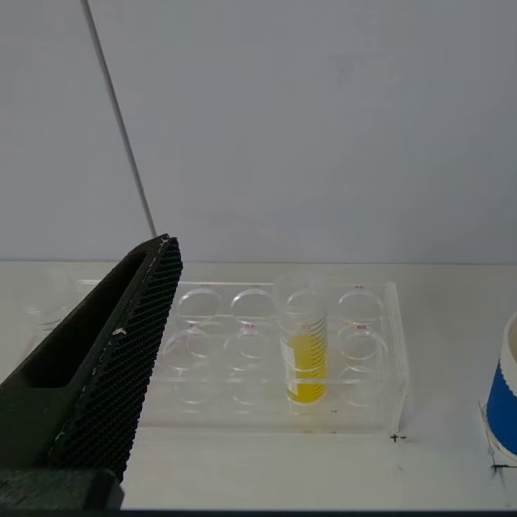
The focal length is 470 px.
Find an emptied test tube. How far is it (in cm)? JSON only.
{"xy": [309, 302], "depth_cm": 27.0}
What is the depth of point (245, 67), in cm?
32.9
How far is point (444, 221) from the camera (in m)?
0.42
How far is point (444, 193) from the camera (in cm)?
40.1
